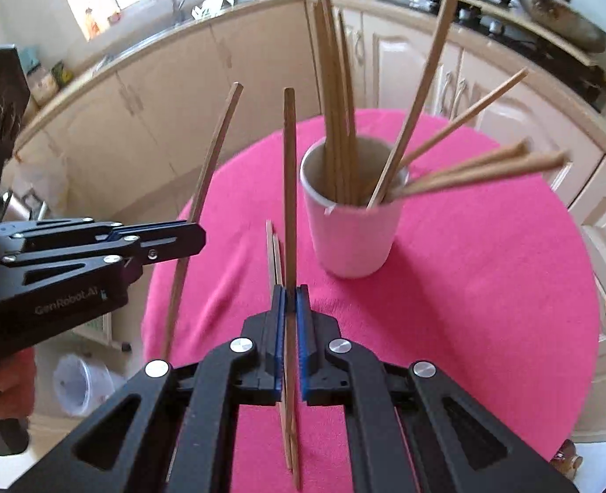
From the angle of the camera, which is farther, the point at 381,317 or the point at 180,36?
the point at 180,36

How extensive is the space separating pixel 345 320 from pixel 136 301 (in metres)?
1.081

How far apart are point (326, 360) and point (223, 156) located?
4.394ft

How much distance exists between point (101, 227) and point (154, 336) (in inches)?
6.05

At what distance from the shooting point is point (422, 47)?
0.509m

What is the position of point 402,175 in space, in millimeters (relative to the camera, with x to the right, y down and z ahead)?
(67, -47, 167)

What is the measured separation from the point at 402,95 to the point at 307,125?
55.2cm

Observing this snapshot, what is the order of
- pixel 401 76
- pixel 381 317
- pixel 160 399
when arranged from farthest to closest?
pixel 401 76, pixel 381 317, pixel 160 399

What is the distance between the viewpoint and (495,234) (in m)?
0.243

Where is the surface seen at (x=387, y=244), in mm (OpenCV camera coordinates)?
(69, -1, 212)

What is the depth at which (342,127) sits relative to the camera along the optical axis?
0.181 meters

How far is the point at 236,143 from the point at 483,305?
1.280 meters

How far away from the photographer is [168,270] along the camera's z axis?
276mm

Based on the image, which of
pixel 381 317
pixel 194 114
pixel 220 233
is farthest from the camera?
pixel 194 114

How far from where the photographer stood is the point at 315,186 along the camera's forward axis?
0.662 ft

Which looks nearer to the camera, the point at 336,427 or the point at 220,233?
the point at 336,427

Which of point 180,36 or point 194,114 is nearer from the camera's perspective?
point 180,36

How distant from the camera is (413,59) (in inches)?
22.38

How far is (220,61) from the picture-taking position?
0.862 meters

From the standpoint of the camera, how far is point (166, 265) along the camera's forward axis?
0.915 feet

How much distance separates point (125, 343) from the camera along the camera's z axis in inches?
34.45

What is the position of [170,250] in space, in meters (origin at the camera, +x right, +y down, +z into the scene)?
(-0.071, 0.003, 0.133)

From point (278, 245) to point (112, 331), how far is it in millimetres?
1103
